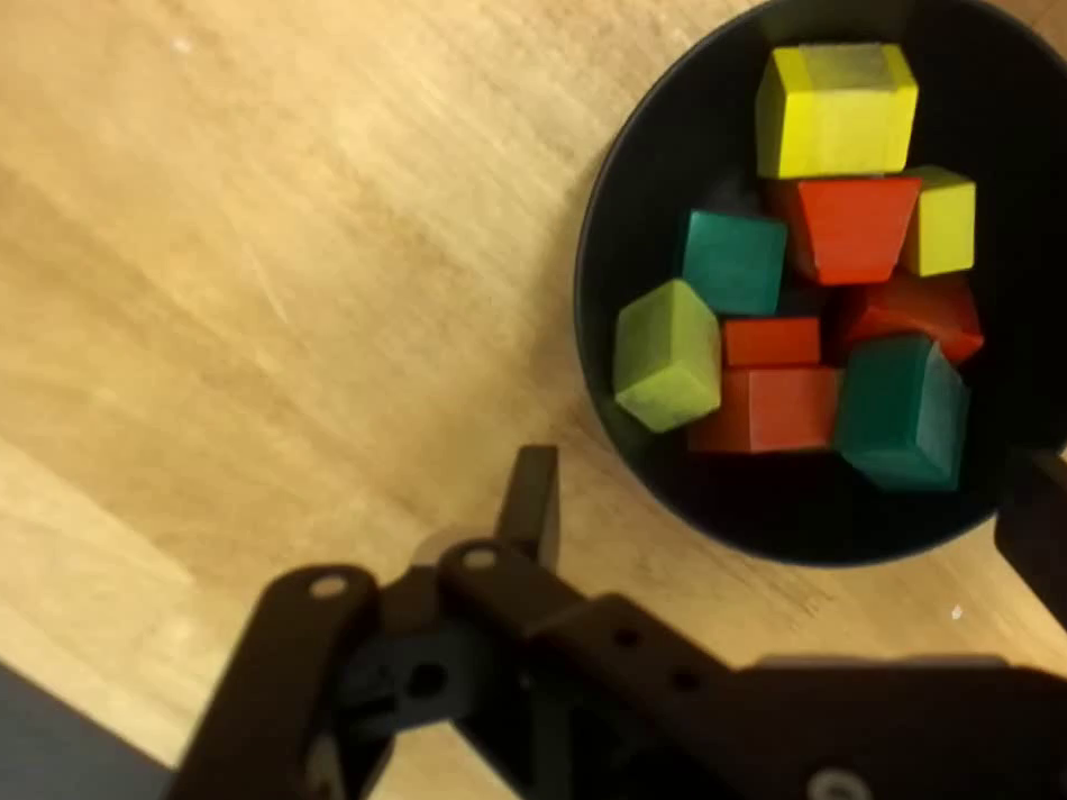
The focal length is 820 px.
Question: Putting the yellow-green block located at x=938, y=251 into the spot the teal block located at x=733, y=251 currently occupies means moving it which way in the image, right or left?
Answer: Left

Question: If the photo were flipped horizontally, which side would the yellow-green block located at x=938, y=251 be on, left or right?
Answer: Left

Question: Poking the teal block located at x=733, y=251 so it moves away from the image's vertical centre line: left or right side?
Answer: Left

